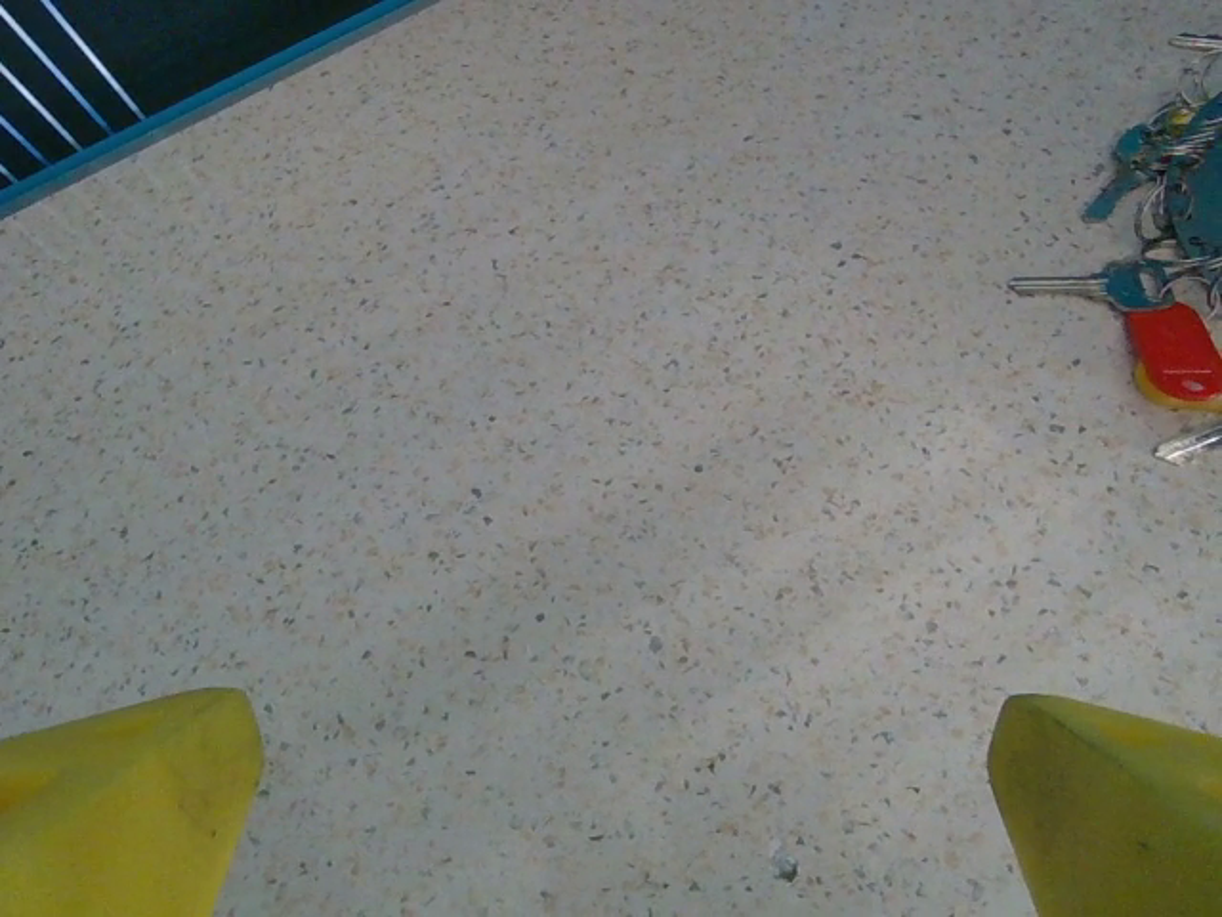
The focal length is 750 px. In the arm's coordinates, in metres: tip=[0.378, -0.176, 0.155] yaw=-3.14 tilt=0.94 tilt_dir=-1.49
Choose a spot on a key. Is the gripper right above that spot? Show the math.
Key: pixel (1131, 285)
Going straight down, the gripper lands at: (674, 789)
Error right in the image ≈ 0.171 m
Error up in the image ≈ 0.166 m
Image right, in the arm's axes = (cos(yaw), sin(yaw)) = (cos(-3.14), sin(-3.14)) = (-1.000, -0.002)
Image up, in the arm's axes = (-sin(yaw), cos(yaw)) = (0.002, -1.000)
Move = error right · image right + error up · image up = 0.171 · (-1.000, -0.002) + 0.166 · (0.002, -1.000) = (-0.171, -0.166) m
Target = tip + move = (0.378, -0.176) + (-0.171, -0.166) = (0.207, -0.342) m
Distance to move = √((-0.171)² + (-0.166)²) = 0.238 m
Lined up (within 0.02 m)? 0.238 ≥ 0.02, so no
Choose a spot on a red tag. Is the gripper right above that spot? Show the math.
Red tag: pixel (1173, 342)
Going straight down, the gripper lands at: (674, 789)
Error right in the image ≈ 0.173 m
Error up in the image ≈ 0.137 m
Image right, in the arm's axes = (cos(yaw), sin(yaw)) = (cos(-3.14), sin(-3.14)) = (-1.000, -0.002)
Image up, in the arm's axes = (-sin(yaw), cos(yaw)) = (0.002, -1.000)
Move = error right · image right + error up · image up = 0.173 · (-1.000, -0.002) + 0.137 · (0.002, -1.000) = (-0.173, -0.137) m
Target = tip + move = (0.378, -0.176) + (-0.173, -0.137) = (0.205, -0.313) m
Distance to move = √((-0.173)² + (-0.137)²) = 0.221 m
Lined up (within 0.02 m)? 0.221 ≥ 0.02, so no
